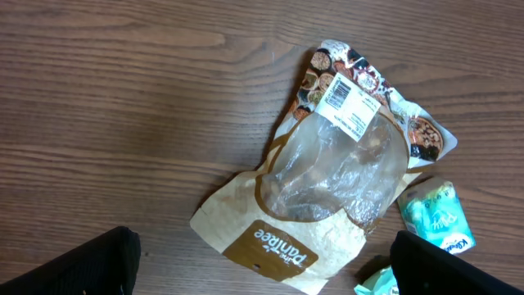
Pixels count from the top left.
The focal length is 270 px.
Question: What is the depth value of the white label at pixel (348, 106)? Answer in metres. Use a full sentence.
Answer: The depth of the white label at pixel (348, 106) is 0.216 metres.

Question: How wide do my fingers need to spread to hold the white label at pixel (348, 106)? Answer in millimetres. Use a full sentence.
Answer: A grasp on the white label at pixel (348, 106) requires a jaw opening of about 44 millimetres.

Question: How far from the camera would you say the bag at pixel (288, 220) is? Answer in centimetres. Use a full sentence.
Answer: In camera coordinates, the bag at pixel (288, 220) has a depth of 22.1 centimetres.

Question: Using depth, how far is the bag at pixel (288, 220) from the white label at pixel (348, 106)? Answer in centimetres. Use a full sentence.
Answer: As the crow flies, the bag at pixel (288, 220) to the white label at pixel (348, 106) is 10.5 centimetres.

